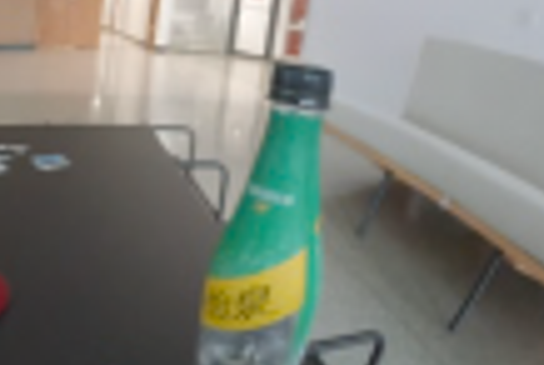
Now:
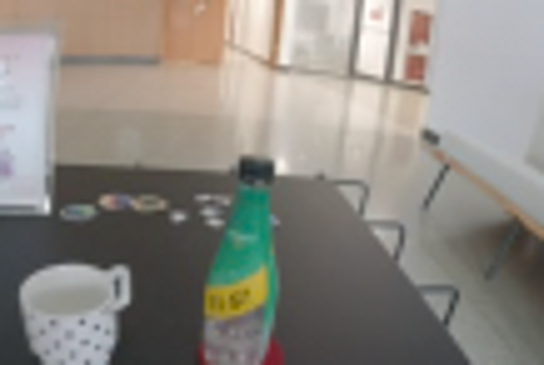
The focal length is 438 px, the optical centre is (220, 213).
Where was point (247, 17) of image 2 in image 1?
[126, 0]
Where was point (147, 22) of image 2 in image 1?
[24, 7]
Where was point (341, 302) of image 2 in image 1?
[110, 239]
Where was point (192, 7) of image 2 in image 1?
out of view
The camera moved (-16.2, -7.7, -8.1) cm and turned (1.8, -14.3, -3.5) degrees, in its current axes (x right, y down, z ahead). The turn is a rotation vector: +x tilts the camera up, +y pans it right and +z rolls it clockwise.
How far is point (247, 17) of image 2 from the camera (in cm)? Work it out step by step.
Match in image 1: (126, 0)
Lens distortion: too large to triangulate
Estimated depth ≈ 677.1 cm
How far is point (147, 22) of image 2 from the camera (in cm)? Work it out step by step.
Match in image 1: (24, 7)
Lens distortion: too large to triangulate
Estimated depth ≈ 658.7 cm
